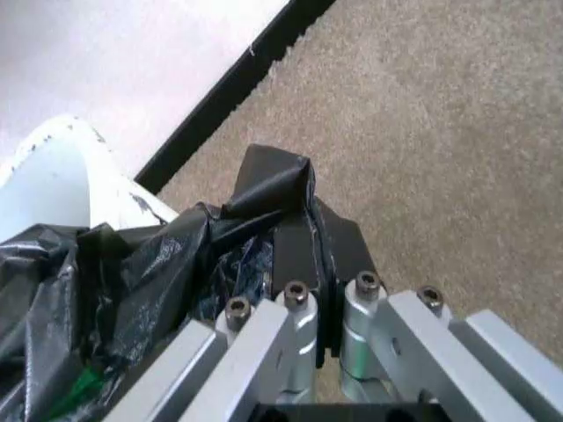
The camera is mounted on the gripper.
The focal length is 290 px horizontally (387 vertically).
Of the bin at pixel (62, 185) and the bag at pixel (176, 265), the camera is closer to the bag.
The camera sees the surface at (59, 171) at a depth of 23.2 cm.
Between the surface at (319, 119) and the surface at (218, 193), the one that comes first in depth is the surface at (319, 119).
